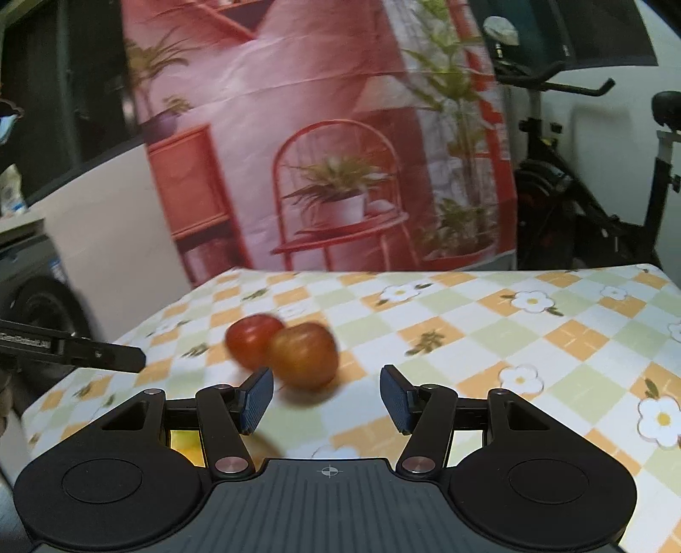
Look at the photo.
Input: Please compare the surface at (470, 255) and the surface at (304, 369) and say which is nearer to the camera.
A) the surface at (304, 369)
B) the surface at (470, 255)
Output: A
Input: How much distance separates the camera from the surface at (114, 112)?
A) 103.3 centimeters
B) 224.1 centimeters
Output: A
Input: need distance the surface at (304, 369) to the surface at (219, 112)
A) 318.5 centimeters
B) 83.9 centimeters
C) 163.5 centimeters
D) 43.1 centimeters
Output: B
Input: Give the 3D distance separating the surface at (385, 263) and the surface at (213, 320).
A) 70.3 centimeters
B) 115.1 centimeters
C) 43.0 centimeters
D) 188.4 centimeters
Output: A
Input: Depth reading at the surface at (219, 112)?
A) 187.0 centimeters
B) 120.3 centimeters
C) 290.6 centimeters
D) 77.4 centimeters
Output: D
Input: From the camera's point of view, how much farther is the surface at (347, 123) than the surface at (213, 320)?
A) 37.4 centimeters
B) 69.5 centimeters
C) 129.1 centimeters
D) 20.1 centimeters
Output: A
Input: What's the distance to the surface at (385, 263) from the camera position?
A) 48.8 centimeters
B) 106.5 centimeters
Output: B
